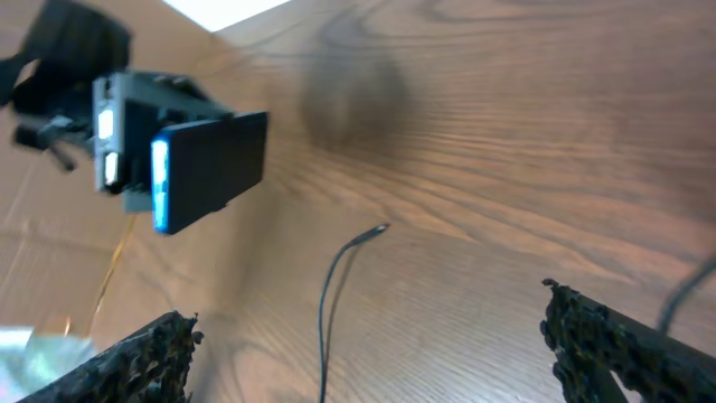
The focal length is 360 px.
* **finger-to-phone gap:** 220 mm
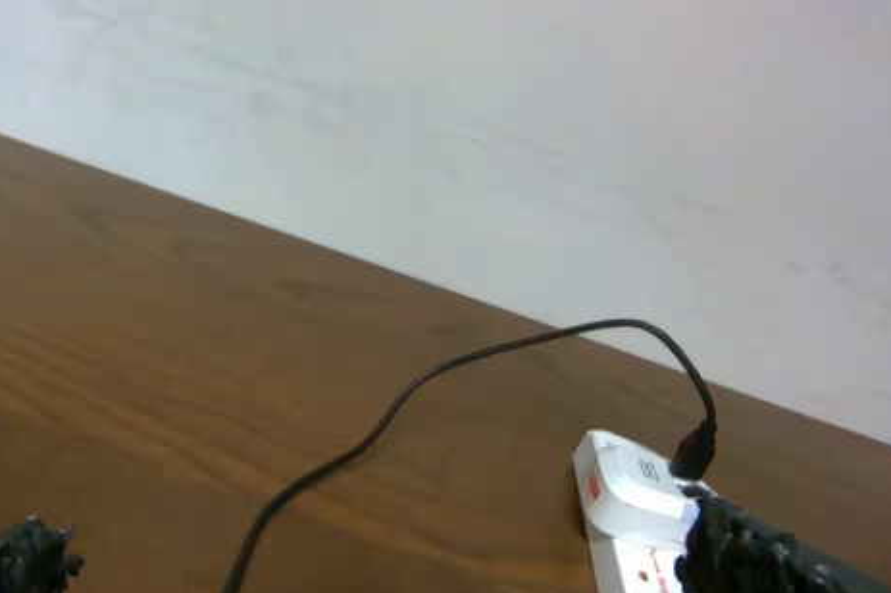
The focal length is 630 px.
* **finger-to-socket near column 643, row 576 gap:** 271 mm
